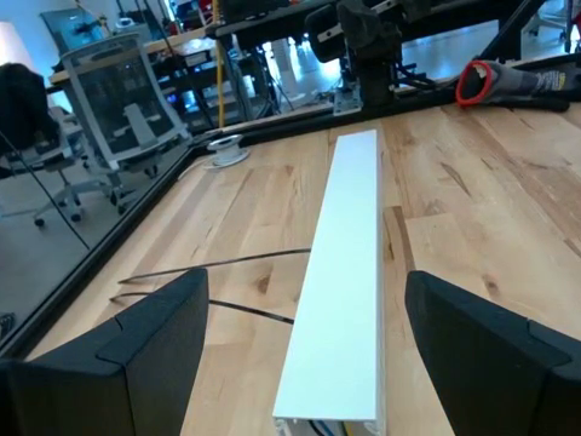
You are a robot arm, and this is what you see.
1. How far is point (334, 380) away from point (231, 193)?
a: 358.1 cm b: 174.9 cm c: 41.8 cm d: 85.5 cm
c
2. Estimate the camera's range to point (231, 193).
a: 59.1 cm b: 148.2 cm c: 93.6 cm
a
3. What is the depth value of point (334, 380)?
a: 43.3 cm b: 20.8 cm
b
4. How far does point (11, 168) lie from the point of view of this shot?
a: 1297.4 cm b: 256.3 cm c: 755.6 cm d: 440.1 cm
b
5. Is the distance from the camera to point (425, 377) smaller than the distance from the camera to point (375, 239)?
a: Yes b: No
a
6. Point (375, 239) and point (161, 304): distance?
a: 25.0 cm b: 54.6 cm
a
